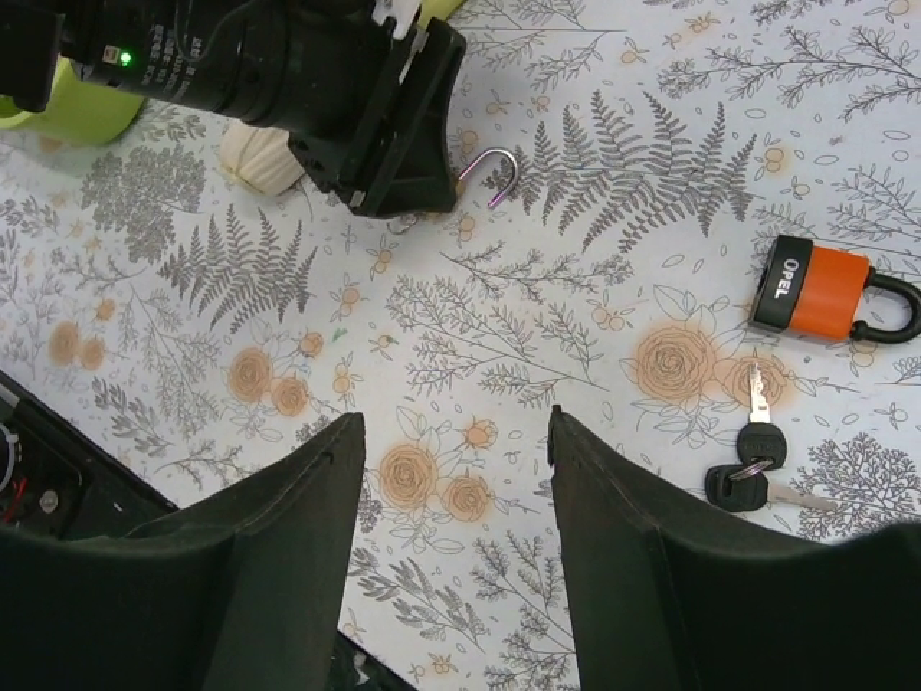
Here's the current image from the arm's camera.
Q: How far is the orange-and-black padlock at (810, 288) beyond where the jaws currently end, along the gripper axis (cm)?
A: 11.2 centimetres
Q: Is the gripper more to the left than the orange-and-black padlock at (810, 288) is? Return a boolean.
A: True
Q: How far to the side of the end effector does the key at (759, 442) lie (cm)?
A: Right: 15.0 centimetres
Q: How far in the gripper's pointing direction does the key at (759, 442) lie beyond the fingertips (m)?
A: 0.065 metres
